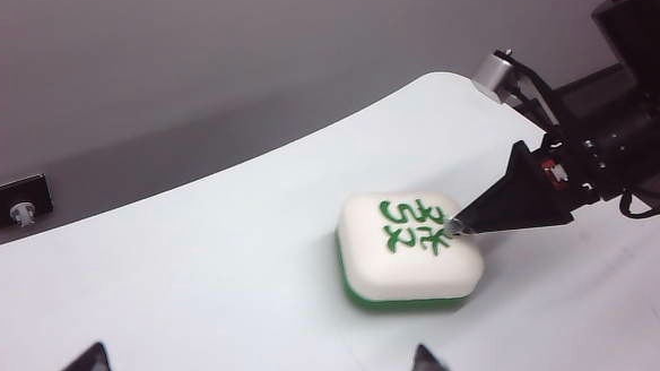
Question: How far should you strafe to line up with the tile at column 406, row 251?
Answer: 78 mm to the right.

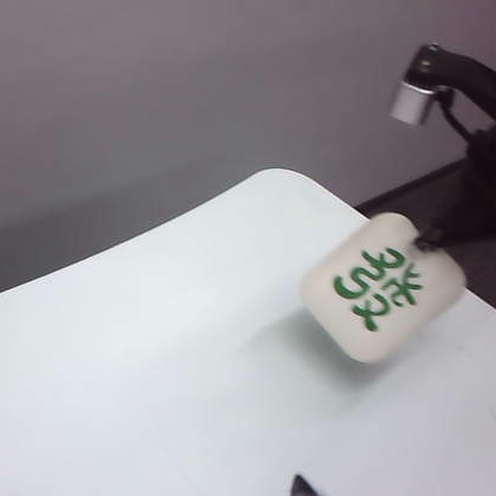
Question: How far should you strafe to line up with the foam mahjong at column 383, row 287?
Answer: 154 mm to the right.

